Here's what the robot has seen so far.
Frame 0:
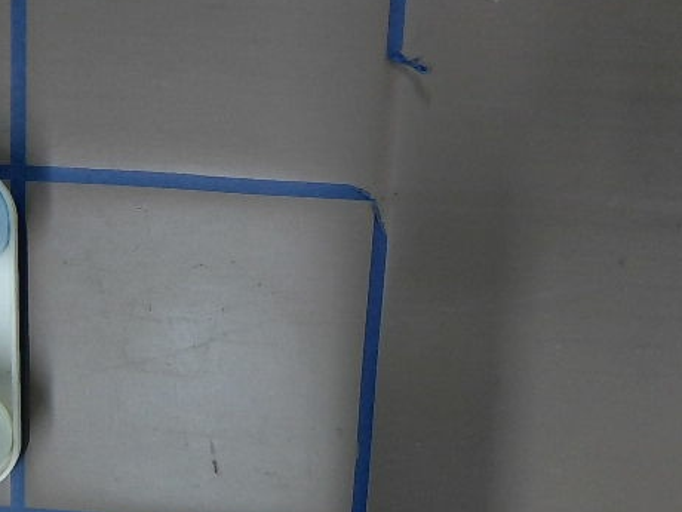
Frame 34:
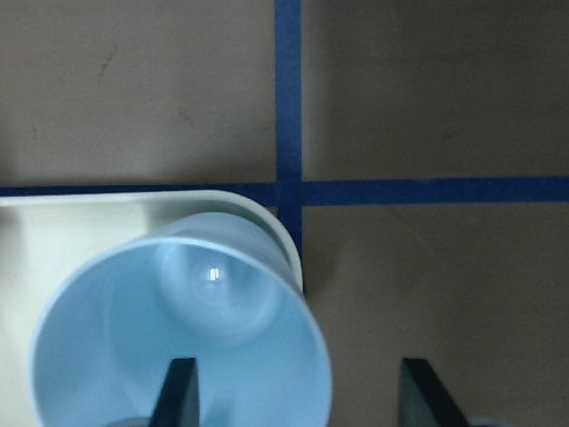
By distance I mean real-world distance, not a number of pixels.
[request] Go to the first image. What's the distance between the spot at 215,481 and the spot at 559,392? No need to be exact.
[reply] 25 centimetres
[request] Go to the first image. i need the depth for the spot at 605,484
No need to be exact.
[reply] 47 centimetres
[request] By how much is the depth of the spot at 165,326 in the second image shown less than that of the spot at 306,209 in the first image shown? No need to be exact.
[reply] 24 centimetres
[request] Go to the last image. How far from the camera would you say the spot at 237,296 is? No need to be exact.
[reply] 22 centimetres
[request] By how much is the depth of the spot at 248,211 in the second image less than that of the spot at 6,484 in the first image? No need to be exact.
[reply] 27 centimetres
